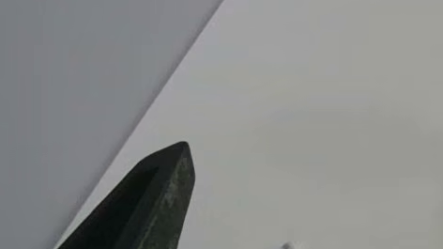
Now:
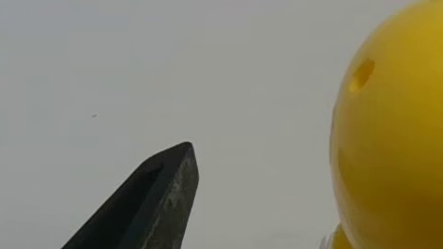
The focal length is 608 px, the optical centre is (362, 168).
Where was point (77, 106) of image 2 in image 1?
[392, 24]
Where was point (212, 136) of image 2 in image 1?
out of view
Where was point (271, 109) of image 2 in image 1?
out of view
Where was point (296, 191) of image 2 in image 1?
out of view
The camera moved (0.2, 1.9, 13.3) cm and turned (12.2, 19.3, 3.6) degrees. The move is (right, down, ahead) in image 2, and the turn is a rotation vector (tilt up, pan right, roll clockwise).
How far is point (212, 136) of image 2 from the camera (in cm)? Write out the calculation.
Same point in image 1: out of view, so can't triangulate
Depth by eye ~ 23.1 cm
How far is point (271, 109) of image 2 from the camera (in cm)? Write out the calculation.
Same point in image 1: out of view, so can't triangulate
Depth by eye ~ 23.7 cm
